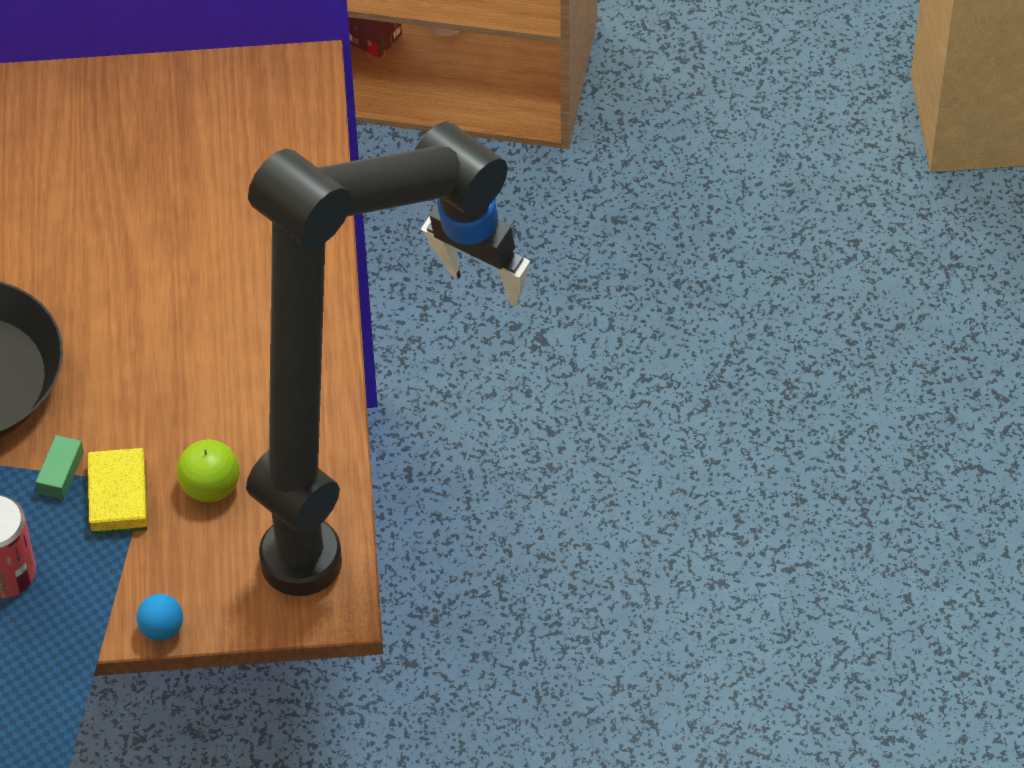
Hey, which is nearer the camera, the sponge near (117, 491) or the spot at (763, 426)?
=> the sponge near (117, 491)
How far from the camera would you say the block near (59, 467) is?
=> approx. 12.9 ft
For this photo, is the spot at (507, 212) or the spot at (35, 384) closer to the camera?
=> the spot at (35, 384)
